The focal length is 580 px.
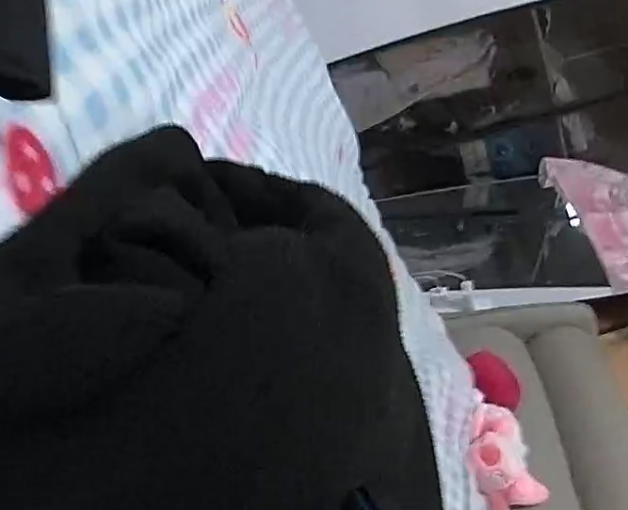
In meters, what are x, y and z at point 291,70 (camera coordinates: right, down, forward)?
(-0.021, -0.258, 0.786)

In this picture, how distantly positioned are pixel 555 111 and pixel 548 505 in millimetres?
1480

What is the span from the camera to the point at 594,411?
1162 mm

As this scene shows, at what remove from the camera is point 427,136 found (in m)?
2.014

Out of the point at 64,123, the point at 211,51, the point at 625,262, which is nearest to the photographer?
the point at 64,123

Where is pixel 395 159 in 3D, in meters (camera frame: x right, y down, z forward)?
(0.302, -0.341, 2.050)

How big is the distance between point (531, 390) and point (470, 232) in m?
1.023

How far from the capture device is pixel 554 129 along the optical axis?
2016 millimetres

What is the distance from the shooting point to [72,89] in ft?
0.631

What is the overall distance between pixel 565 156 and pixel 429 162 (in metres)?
0.563

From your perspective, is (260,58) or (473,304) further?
(473,304)

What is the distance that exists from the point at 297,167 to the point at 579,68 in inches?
70.72

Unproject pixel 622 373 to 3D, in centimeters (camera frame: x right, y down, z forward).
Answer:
(88.8, 28.1, 143.8)

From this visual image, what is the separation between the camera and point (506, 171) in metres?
2.091

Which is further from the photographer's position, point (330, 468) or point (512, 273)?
point (512, 273)

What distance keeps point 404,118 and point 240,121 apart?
162.4 cm

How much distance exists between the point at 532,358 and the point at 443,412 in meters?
0.623

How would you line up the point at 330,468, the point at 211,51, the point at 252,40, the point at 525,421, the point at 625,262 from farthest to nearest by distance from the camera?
the point at 625,262 → the point at 525,421 → the point at 252,40 → the point at 211,51 → the point at 330,468

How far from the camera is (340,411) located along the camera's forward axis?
0.129 m

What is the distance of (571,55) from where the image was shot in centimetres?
189.6

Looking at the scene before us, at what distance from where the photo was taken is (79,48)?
210mm

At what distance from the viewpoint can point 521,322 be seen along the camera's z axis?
145.4 centimetres

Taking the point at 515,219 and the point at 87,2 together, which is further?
the point at 515,219
